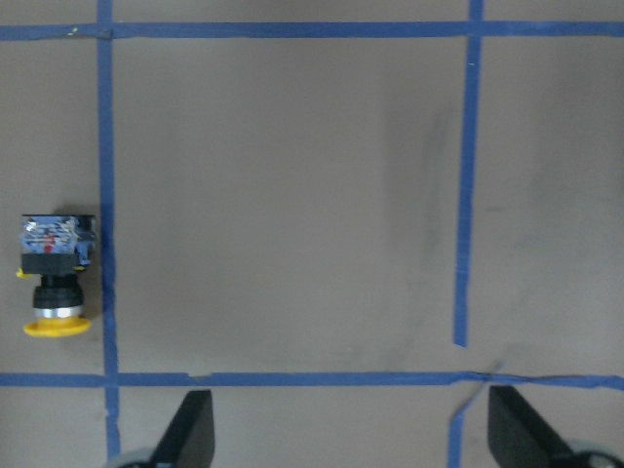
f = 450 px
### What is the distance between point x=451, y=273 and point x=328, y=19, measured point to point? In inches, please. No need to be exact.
7 inches.

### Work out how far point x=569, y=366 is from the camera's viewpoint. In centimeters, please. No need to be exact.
32 centimeters.

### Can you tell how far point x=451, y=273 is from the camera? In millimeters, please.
312 millimeters.

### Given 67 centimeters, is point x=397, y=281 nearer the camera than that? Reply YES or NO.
YES.

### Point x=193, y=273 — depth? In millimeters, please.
312 millimeters.

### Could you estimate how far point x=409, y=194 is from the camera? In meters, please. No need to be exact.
0.31 meters.

